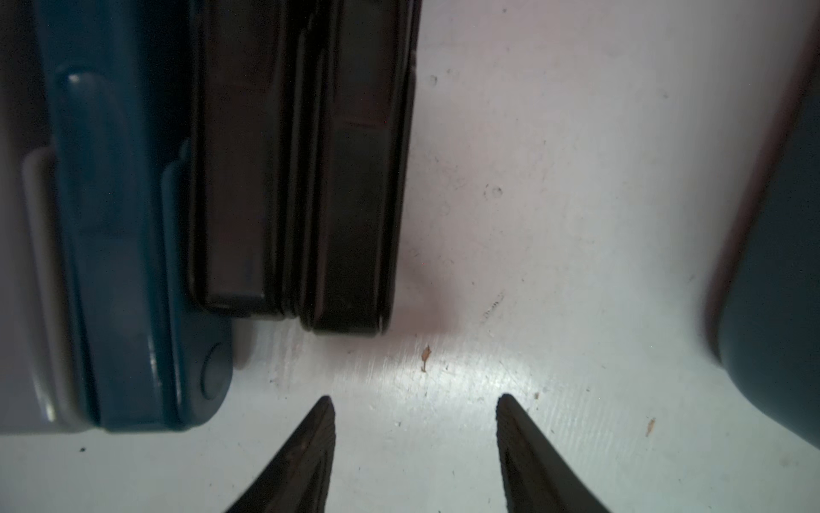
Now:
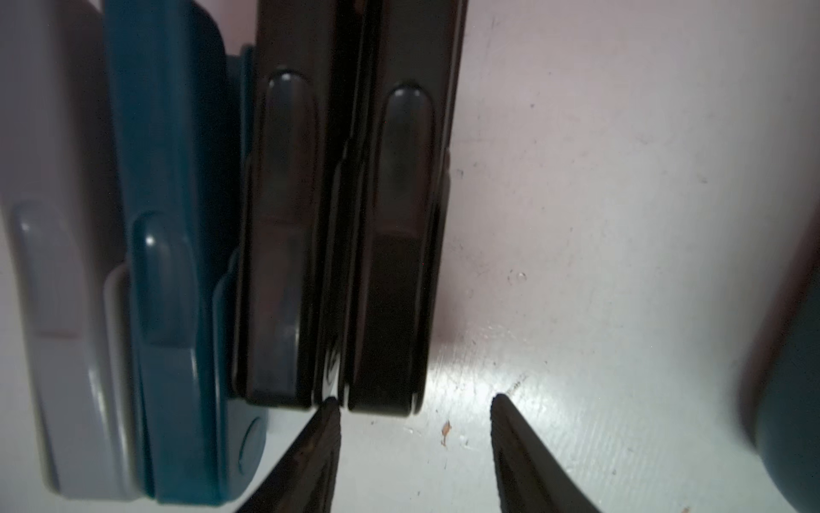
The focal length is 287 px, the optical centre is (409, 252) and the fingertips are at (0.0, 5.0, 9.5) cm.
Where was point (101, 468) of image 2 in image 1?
[30, 391]
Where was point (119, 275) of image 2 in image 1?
[43, 158]
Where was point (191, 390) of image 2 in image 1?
[138, 292]
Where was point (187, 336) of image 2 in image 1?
[131, 225]
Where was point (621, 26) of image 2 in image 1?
out of view
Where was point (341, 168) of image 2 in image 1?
[305, 40]
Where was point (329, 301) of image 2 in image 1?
[296, 196]
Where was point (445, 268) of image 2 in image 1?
[418, 178]
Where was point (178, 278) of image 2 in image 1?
[116, 152]
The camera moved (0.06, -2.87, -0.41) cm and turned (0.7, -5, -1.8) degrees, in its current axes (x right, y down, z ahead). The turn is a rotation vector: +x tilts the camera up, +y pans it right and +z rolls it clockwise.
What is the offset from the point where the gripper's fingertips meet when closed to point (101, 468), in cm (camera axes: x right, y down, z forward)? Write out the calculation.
In image 1: (30, 391)
Lens distortion: small
With the camera's turn undone = (30, 391) rotated by (-0.7, 5, 1.8) degrees = (86, 371)
Parallax in y = 371 - 468 = -97 px
Pixels from centre = 371 - 252 = 119 px
Depth = (focal length × move down - pixels from centre × move ahead) / parallax = (287 × (-2.87) - 119 × (-0.41)) / (-97) = (-823.69 - (-48.79)) / (-97) = -774.9 / (-97) = 8.0 cm
Right of the camera ≈ -8.6 cm
Down from the camera ≈ 5.6 cm
From the fingertips = (right, down, depth) - fingertips = (-8.6, 5.6, 8.0) - (0.0, 5.0, 9.5) = (-8.6, 0.6, -1.5) cm
Between the fingers? no
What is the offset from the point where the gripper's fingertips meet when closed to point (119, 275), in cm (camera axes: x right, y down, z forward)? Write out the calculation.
In image 1: (43, 158)
Lens distortion: small
With the camera's turn undone = (43, 158) rotated by (-0.7, 5, 1.8) degrees = (106, 161)
Parallax in y = 161 - 275 = -114 px
Pixels from centre = 161 - 252 = -91 px
Depth = (focal length × move down - pixels from centre × move ahead) / parallax = (287 × (-2.87) - (-91) × (-0.41)) / (-114) = (-823.69 - 37.31) / (-114) = -861 / (-114) = 7.6 cm
Right of the camera = (x - centre x) × depth / focal length = (119 - 409) × 7.6 / 287 = -7.7 cm
Down from the camera = (y - centre y) × depth / focal length = (275 - 252) × 7.6 / 287 = 0.6 cm
From the fingertips = (right, down, depth) - fingertips = (-7.7, 0.6, 7.6) - (0.0, 5.0, 9.5) = (-7.7, -4.4, -1.9) cm
Between the fingers? no
